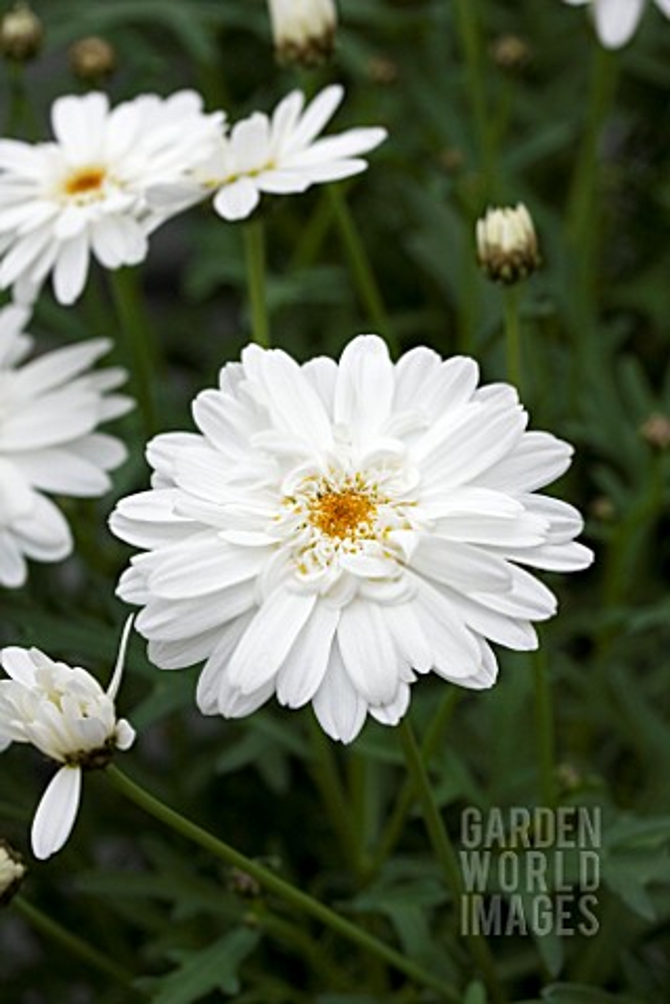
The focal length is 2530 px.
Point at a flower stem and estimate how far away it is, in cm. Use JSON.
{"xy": [589, 206], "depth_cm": 45.0}
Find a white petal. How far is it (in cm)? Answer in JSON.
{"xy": [308, 657], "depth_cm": 30.5}
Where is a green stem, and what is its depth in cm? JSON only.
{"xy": [361, 268], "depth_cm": 40.9}
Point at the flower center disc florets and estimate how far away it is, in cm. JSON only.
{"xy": [344, 521], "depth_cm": 31.9}
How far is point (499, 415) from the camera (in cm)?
31.4
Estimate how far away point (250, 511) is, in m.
0.315
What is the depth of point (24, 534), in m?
0.386
